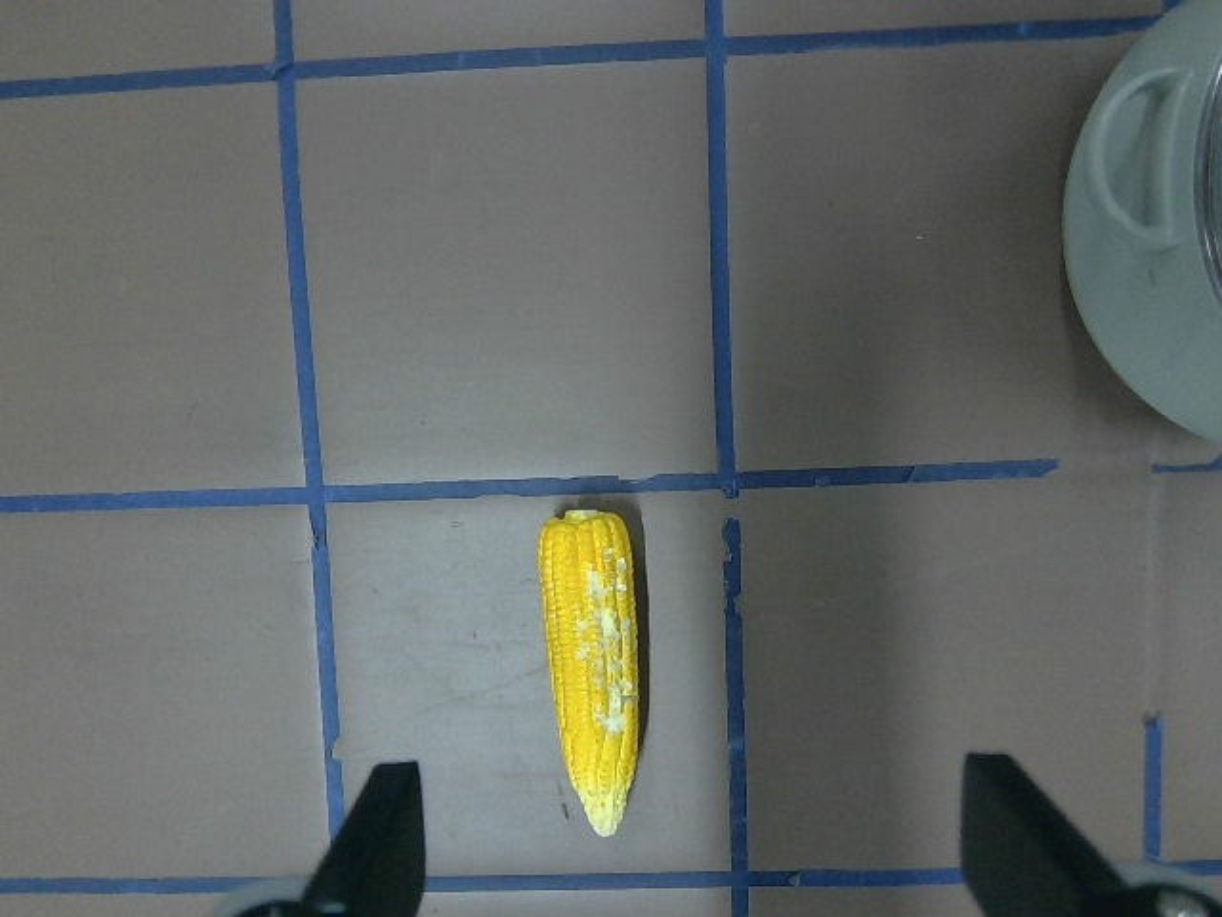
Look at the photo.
If a printer prints this photo starting from its bottom edge, which of the corn or the pot handle gets printed first?
the corn
Turned a quarter turn clockwise, would the pot handle sit above the corn in the picture?
no
To push the pot handle off the farther of the photo's left and right edges, which side of it do I poke, left or right?
right
